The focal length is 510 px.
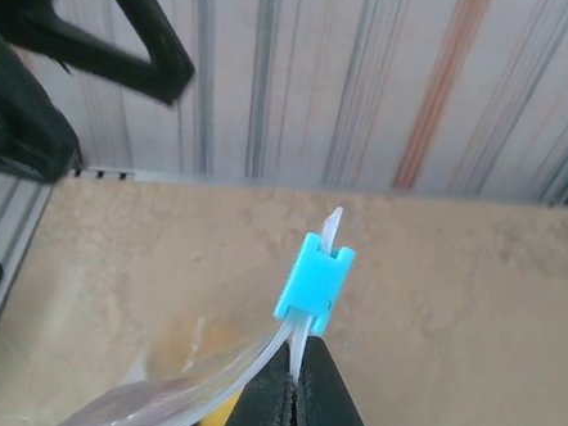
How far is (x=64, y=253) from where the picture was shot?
570 mm

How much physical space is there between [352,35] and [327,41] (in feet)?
0.101

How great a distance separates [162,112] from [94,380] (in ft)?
1.132

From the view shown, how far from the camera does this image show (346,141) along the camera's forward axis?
70.1 centimetres

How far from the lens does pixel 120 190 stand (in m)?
0.641

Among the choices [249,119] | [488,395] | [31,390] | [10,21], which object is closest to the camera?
[10,21]

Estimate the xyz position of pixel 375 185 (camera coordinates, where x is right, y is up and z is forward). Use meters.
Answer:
(0.138, 0.042, 0.761)

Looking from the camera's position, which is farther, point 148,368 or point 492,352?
point 492,352

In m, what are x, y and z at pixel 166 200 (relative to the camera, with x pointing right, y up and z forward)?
(-0.148, 0.016, 0.637)

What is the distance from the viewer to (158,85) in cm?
16.0

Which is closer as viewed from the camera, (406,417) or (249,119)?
(406,417)

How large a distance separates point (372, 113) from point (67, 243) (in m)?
0.409

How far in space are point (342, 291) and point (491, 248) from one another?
214 millimetres

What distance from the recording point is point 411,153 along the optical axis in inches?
28.22

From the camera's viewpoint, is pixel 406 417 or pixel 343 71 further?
pixel 343 71

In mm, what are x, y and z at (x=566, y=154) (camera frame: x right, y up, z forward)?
(404, 84, 715)

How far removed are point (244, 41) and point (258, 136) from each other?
0.472 ft

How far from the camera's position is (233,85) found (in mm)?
634

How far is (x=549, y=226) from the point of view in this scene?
681mm

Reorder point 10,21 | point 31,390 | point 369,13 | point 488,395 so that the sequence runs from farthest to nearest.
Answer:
point 369,13 > point 488,395 > point 31,390 > point 10,21

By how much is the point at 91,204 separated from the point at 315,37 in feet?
1.106

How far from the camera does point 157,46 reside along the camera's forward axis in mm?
152

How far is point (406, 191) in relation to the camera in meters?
0.771
